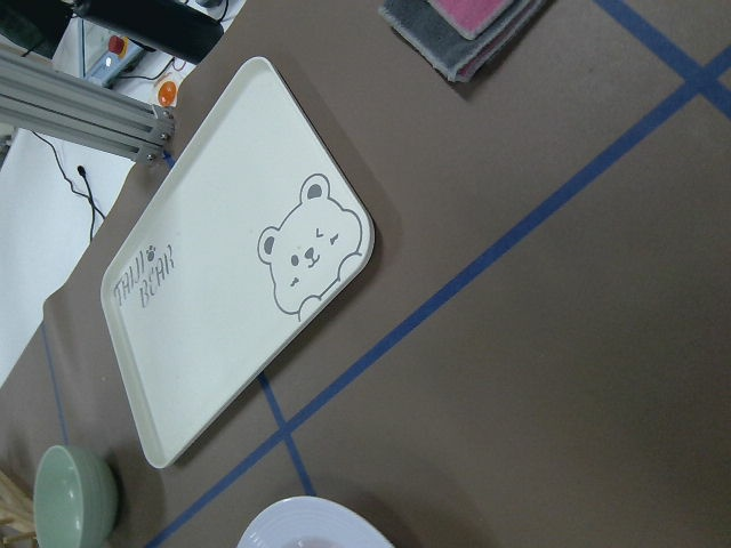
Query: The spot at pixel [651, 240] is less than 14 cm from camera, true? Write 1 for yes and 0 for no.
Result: 0
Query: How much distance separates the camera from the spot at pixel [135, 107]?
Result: 58.2 cm.
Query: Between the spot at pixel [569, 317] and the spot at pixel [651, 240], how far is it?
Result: 6.3 cm.
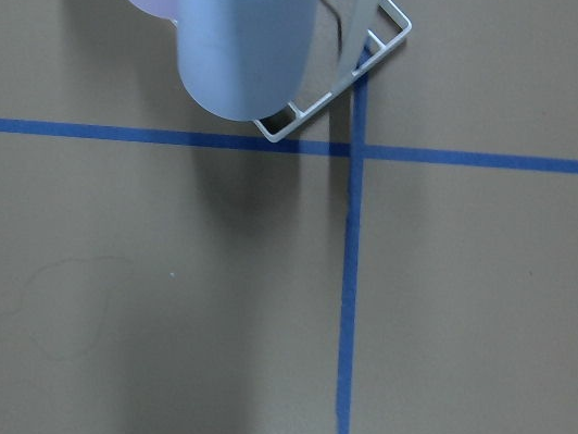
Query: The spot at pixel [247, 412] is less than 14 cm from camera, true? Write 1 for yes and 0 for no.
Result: 0
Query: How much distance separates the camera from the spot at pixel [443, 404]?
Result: 35.0 cm.
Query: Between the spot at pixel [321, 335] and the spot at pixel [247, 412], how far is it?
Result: 7.3 cm.
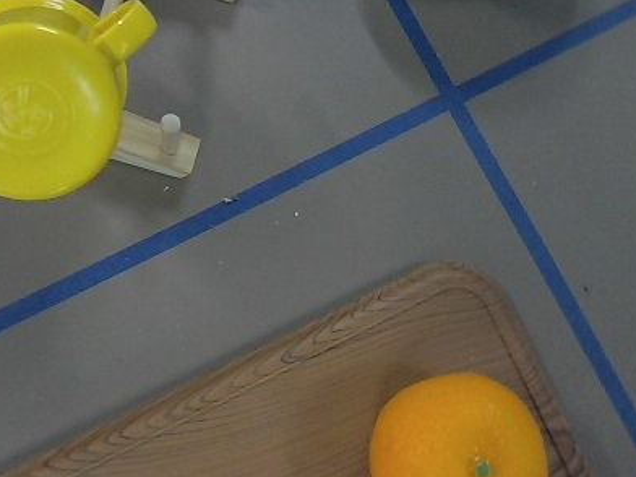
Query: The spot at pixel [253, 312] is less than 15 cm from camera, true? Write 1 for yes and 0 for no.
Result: 0
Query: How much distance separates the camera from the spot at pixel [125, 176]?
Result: 36.8 cm.
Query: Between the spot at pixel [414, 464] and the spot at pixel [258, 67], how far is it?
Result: 21.0 cm.
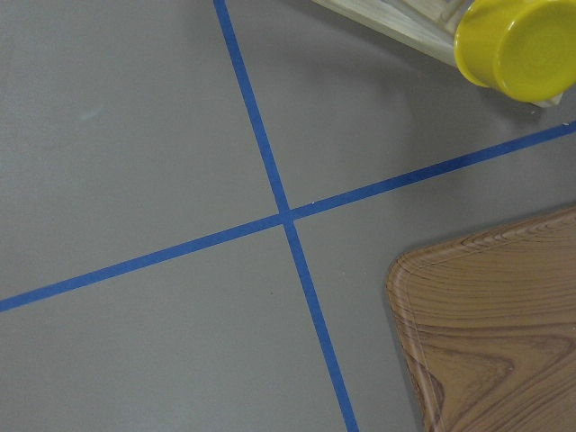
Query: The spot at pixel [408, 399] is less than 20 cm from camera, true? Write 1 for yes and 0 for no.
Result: 0
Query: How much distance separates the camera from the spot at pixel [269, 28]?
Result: 37.7 cm.
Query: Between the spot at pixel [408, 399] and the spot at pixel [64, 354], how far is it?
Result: 31.3 cm.
